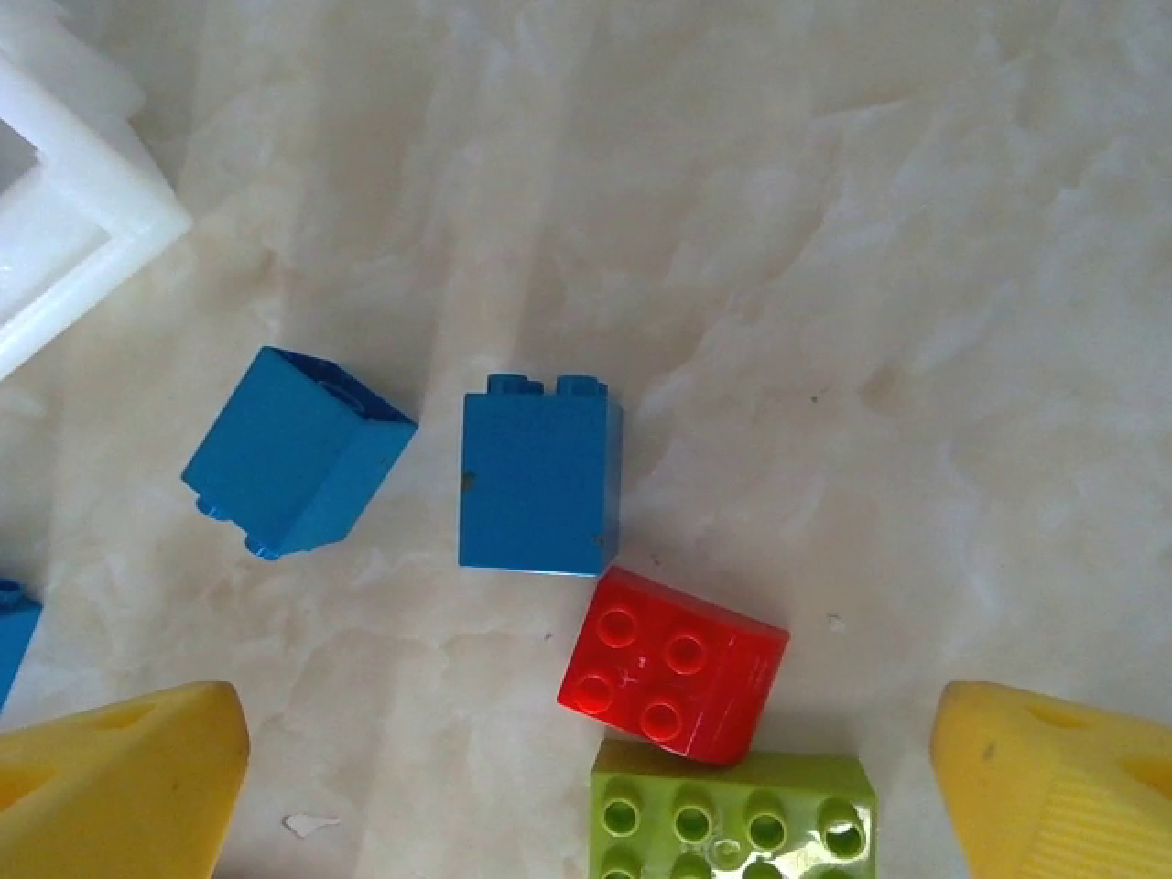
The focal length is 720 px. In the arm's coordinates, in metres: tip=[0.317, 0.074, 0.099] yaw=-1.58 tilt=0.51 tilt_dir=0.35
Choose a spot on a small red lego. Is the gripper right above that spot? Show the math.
Small red lego: at (669, 667)
Where the gripper would land: (648, 609)
Error right in the image ≈ 0.004 m
Error up in the image ≈ -0.013 m
Image right, in the arm's axes = (cos(yaw), sin(yaw)) = (cos(-1.58), sin(-1.58)) = (-0.009, -1.000)
Image up, in the arm's axes = (-sin(yaw), cos(yaw)) = (1.000, -0.009)
Move = error right × image right + error up × image up = 0.004 × (-0.009, -1.000) + (-0.013) × (1.000, -0.009) = (-0.013, -0.004) m
New position = tip + move = (0.317, 0.074) + (-0.013, -0.004) = (0.304, 0.070) m
Length of the move = √((-0.013)² + (-0.004)²) = 0.014 m
Lined up (within 0.02 m)? 0.014 < 0.02, so yes
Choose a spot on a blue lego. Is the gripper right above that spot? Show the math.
Blue lego: at (19, 608)
Where the gripper would land: (648, 609)
Error right in the image ≈ -0.182 m
Error up in the image ≈ -0.008 m
Image right, in the arm's axes = (cos(yaw), sin(yaw)) = (cos(-1.58), sin(-1.58)) = (-0.009, -1.000)
Image up, in the arm's axes = (-sin(yaw), cos(yaw)) = (1.000, -0.009)
Move = error right × image right + error up × image up = -0.182 × (-0.009, -1.000) + (-0.008) × (1.000, -0.009) = (-0.006, 0.182) m
New position = tip + move = (0.317, 0.074) + (-0.006, 0.182) = (0.311, 0.256) m
Length of the move = √((-0.006)² + 0.182²) = 0.182 m
Lined up (within 0.02 m)? 0.182 ≥ 0.02, so no
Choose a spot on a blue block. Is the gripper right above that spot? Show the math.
Blue block: at (303, 444)
Where the gripper would land: (648, 609)
Error right in the image ≈ -0.077 m
Error up in the image ≈ 0.037 m
Image right, in the arm's axes = (cos(yaw), sin(yaw)) = (cos(-1.58), sin(-1.58)) = (-0.009, -1.000)
Image up, in the arm's axes = (-sin(yaw), cos(yaw)) = (1.000, -0.009)
Move = error right × image right + error up × image up = -0.077 × (-0.009, -1.000) + 0.037 × (1.000, -0.009) = (0.038, 0.077) m
New position = tip + move = (0.317, 0.074) + (0.038, 0.077) = (0.355, 0.151) m
Length of the move = √(0.038² + 0.077²) = 0.086 m
Lined up (within 0.02 m)? 0.086 ≥ 0.02, so no
